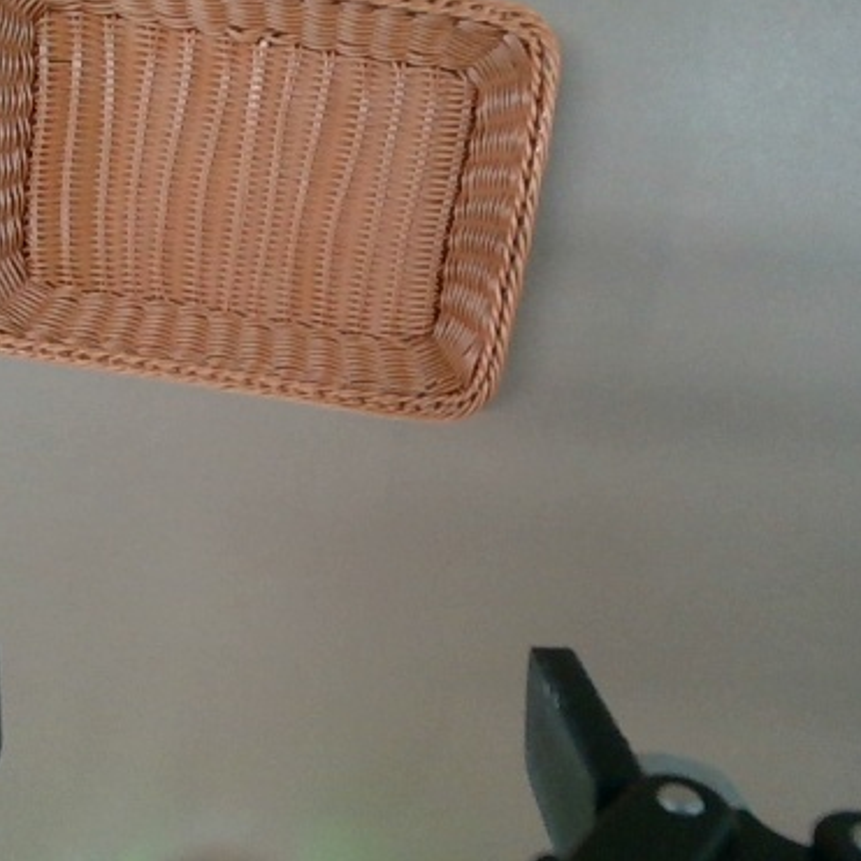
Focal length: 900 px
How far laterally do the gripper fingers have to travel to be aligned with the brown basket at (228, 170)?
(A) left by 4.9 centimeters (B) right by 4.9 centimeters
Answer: (A)
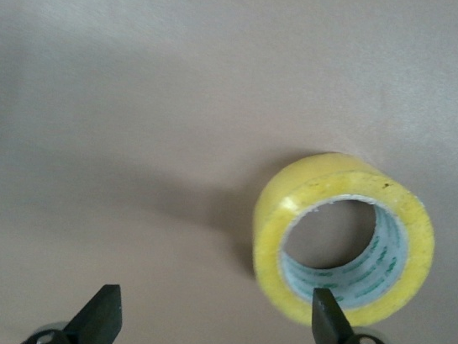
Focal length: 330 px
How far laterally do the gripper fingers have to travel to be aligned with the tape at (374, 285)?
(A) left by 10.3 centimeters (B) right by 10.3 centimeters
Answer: (B)
